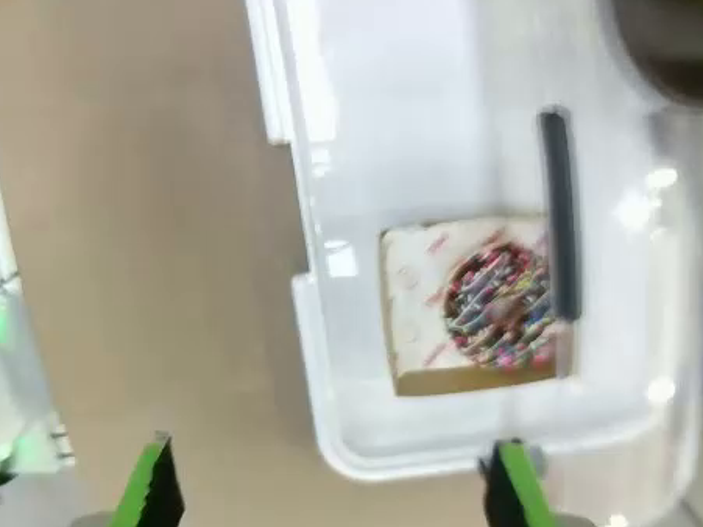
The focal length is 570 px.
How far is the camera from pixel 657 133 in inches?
16.06

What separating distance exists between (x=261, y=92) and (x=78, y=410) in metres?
0.32

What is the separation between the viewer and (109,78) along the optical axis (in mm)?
405

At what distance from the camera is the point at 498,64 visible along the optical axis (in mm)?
404

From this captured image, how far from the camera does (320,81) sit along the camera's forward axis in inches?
15.95

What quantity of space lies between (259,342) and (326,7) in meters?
0.27

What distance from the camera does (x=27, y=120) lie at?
40.9cm

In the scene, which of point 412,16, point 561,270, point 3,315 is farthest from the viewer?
point 3,315

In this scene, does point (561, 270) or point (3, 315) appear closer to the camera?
point (561, 270)

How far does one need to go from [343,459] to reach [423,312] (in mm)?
137

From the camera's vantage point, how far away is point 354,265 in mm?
432

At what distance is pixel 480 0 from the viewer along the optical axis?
15.52 inches

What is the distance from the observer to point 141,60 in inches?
15.87

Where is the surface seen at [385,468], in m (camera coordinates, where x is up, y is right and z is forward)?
(-0.170, 0.030, 0.449)

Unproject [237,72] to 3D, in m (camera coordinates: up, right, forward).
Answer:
(0.146, -0.084, 0.407)

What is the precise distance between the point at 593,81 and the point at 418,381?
0.28 meters

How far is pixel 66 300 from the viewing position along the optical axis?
0.44 meters

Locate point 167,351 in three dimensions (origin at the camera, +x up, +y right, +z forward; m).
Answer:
(-0.072, -0.152, 0.448)

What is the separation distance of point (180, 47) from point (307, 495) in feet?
1.29

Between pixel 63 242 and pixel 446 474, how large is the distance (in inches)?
15.19

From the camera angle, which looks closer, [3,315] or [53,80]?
[53,80]

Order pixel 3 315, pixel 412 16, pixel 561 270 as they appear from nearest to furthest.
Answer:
pixel 561 270 < pixel 412 16 < pixel 3 315
